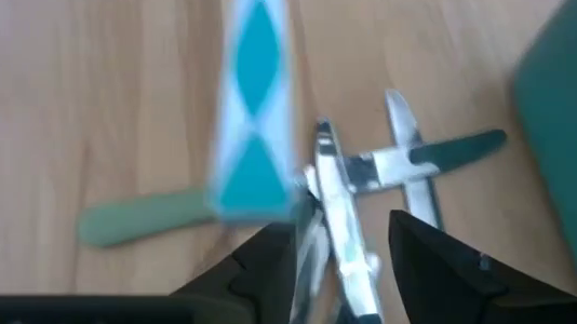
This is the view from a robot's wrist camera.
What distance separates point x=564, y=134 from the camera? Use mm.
155 mm.
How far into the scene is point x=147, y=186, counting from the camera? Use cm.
About 17.2 cm from the camera.
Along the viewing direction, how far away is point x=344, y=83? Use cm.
19.5 cm.
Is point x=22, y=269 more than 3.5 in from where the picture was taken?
Yes.
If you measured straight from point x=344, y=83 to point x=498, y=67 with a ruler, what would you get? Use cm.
It's about 9.6 cm.
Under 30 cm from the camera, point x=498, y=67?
Yes.
